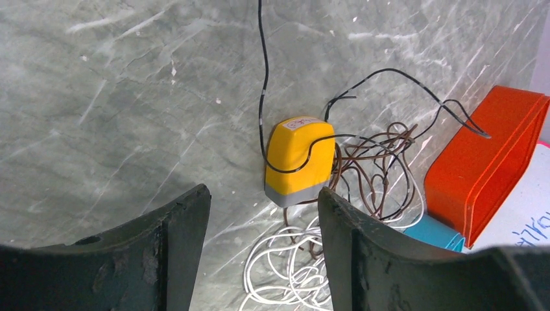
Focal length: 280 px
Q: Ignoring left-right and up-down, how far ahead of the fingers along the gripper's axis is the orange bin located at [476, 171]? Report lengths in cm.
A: 11.5
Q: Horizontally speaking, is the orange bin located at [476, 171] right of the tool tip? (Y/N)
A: Y.
